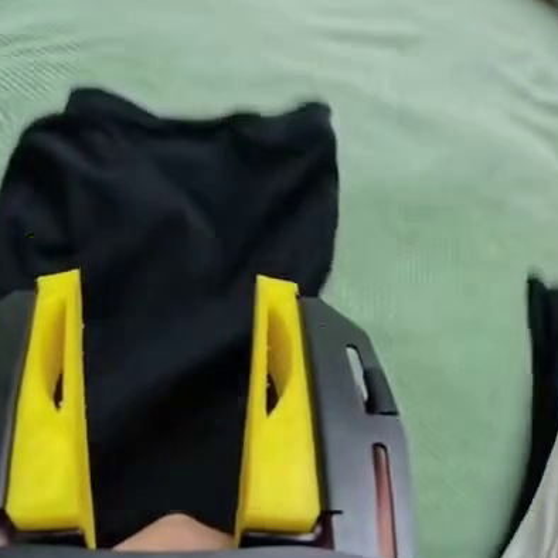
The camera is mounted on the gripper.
Q1. Checking: how far is the spot at (23, 9) from my camera right now?
a) 8.0 cm
b) 15.9 cm
c) 31.7 cm
A1. c) 31.7 cm

Q2. i need the depth for the spot at (417, 265)
a) 19.8 cm
b) 11.9 cm
c) 55.3 cm
d) 33.1 cm
A2. d) 33.1 cm

Q3. Which lies at a shorter distance from the camera: the spot at (13, 269) or the spot at (255, 125)?
a) the spot at (13, 269)
b) the spot at (255, 125)
A3. a) the spot at (13, 269)

